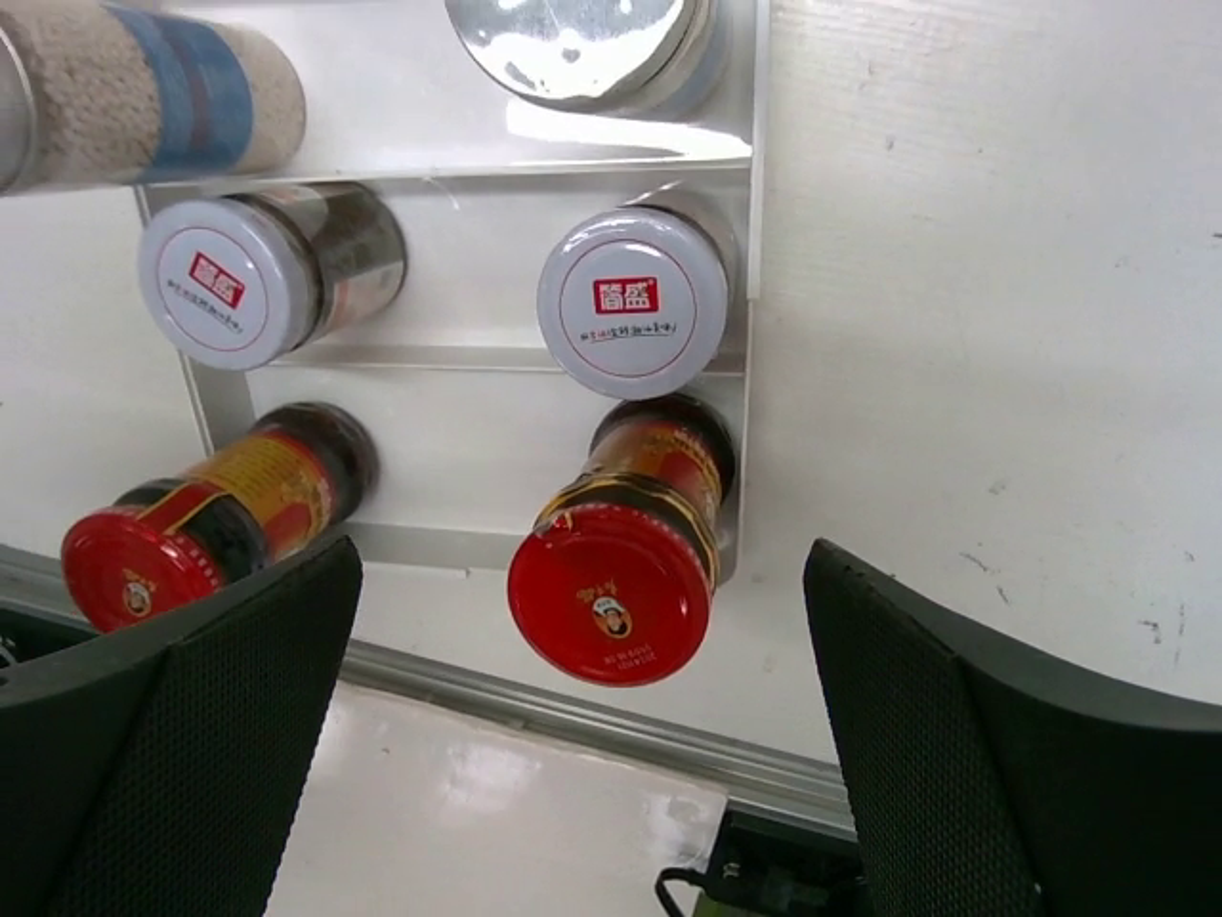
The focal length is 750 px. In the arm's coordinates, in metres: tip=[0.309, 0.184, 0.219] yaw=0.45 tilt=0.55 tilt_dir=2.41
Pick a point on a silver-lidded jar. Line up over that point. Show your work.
Silver-lidded jar: pixel (634, 58)
Going straight down, the gripper lands at: (669, 397)
Offset right in the picture ≈ -0.001 m
Offset up in the picture ≈ 0.094 m
Picture right, in the arm's axes = (cos(yaw), sin(yaw)) = (cos(0.45), sin(0.45)) = (0.900, 0.435)
Picture up, in the arm's axes = (-sin(yaw), cos(yaw)) = (-0.435, 0.900)
Move = offset right · picture right + offset up · picture up = -0.001 · (0.900, 0.435) + 0.094 · (-0.435, 0.900) = (-0.042, 0.084) m
New position = tip + move = (0.309, 0.184) + (-0.042, 0.084) = (0.267, 0.268) m
Distance to move = √((-0.042)² + 0.084²) = 0.094 m
Lined up before the move (within 0.02 m)? 0.094 ≥ 0.02, so no
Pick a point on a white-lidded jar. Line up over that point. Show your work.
White-lidded jar: pixel (638, 285)
Going straight down, the gripper lands at: (669, 397)
Offset right in the picture ≈ -0.010 m
Offset up in the picture ≈ 0.036 m
Picture right, in the arm's axes = (cos(yaw), sin(yaw)) = (cos(0.45), sin(0.45)) = (0.900, 0.435)
Picture up, in the arm's axes = (-sin(yaw), cos(yaw)) = (-0.435, 0.900)
Move = offset right · picture right + offset up · picture up = -0.010 · (0.900, 0.435) + 0.036 · (-0.435, 0.900) = (-0.025, 0.028) m
New position = tip + move = (0.309, 0.184) + (-0.025, 0.028) = (0.284, 0.212) m
Distance to move = √((-0.025)² + 0.028²) = 0.038 m
Lined up before the move (within 0.02 m)? 0.038 ≥ 0.02, so no
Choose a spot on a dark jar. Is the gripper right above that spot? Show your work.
Dark jar: pixel (188, 533)
Going straight down, the gripper lands at: (669, 397)
Offset right in the picture ≈ -0.174 m
Offset up in the picture ≈ -0.056 m
Picture right, in the arm's axes = (cos(yaw), sin(yaw)) = (cos(0.45), sin(0.45)) = (0.900, 0.435)
Picture up, in the arm's axes = (-sin(yaw), cos(yaw)) = (-0.435, 0.900)
Move = offset right · picture right + offset up · picture up = -0.174 · (0.900, 0.435) + (-0.056) · (-0.435, 0.900) = (-0.132, -0.126) m
New position = tip + move = (0.309, 0.184) + (-0.132, -0.126) = (0.177, 0.058) m
Distance to move = √((-0.132)² + (-0.126)²) = 0.182 m
Lined up (within 0.02 m)? 0.182 ≥ 0.02, so no
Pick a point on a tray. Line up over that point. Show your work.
Tray: pixel (482, 428)
Going straight down, the gripper lands at: (669, 397)
Offset right in the picture ≈ -0.108 m
Offset up in the picture ≈ -0.052 m
Picture right, in the arm's axes = (cos(yaw), sin(yaw)) = (cos(0.45), sin(0.45)) = (0.900, 0.435)
Picture up, in the arm's axes = (-sin(yaw), cos(yaw)) = (-0.435, 0.900)
Move = offset right · picture right + offset up · picture up = -0.108 · (0.900, 0.435) + (-0.052) · (-0.435, 0.900) = (-0.075, -0.094) m
New position = tip + move = (0.309, 0.184) + (-0.075, -0.094) = (0.234, 0.090) m
Distance to move = √((-0.075)² + (-0.094)²) = 0.120 m
Lined up before the move (within 0.02 m)? 0.120 ≥ 0.02, so no
